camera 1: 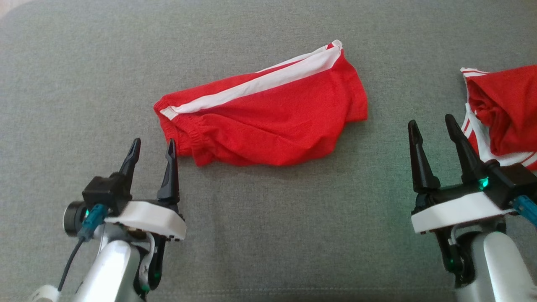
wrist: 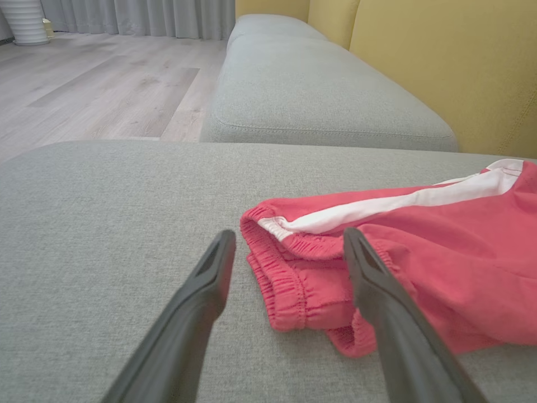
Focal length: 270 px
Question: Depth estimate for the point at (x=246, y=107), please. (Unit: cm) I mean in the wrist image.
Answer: about 55.7 cm

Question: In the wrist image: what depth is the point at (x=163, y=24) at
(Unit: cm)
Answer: about 317.6 cm

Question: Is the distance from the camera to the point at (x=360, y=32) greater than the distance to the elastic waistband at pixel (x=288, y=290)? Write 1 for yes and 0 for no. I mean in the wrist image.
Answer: 1

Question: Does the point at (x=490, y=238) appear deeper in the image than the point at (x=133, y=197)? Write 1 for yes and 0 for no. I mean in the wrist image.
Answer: 0

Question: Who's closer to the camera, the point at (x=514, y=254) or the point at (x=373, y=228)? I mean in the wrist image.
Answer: the point at (x=373, y=228)

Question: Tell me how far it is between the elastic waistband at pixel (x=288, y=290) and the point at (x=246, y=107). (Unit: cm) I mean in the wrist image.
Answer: about 47.3 cm

